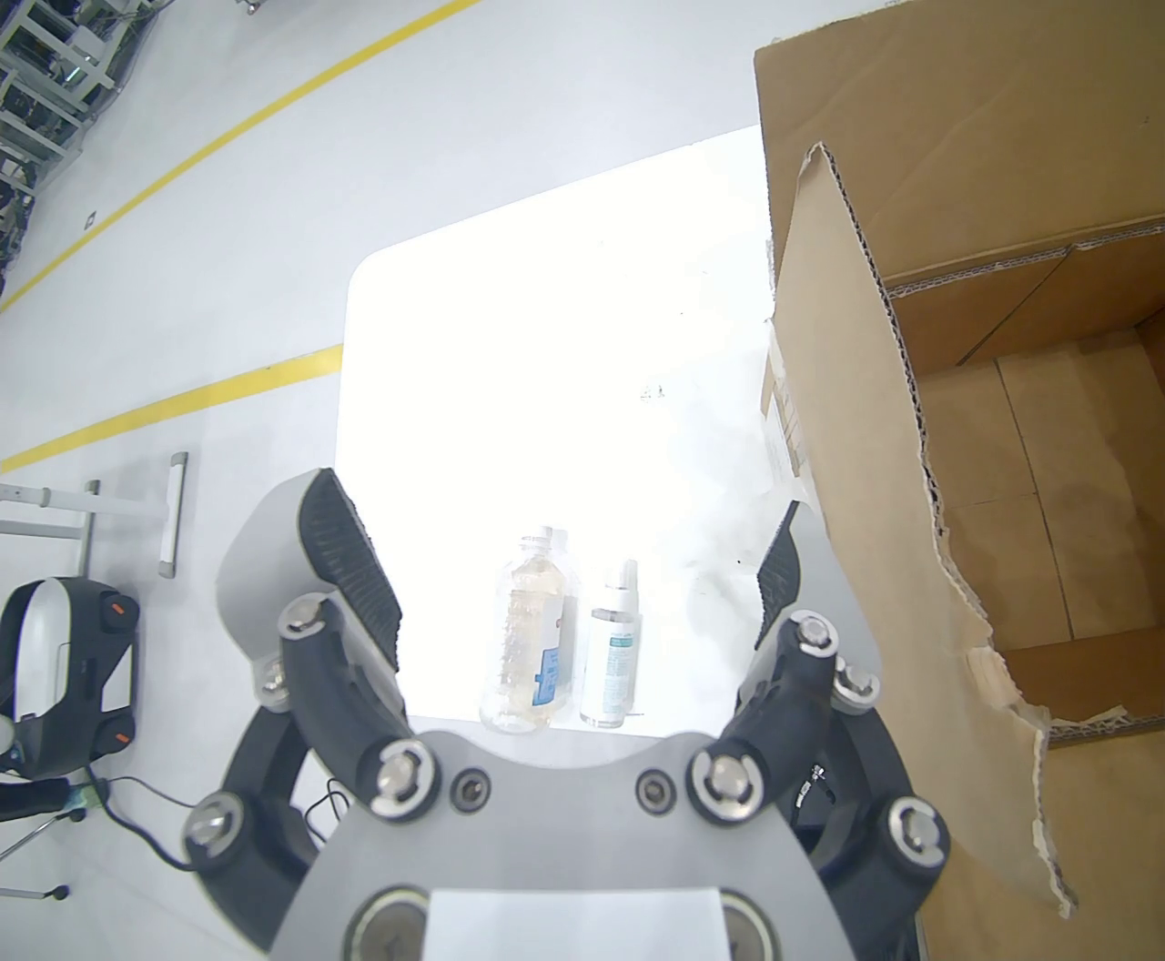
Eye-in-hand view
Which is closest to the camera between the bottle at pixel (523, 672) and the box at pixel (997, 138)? The box is in front.
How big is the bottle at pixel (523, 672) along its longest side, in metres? I'd say 0.179 metres.
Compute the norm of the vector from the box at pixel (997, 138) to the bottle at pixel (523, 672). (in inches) Best guess: 17.7 inches.
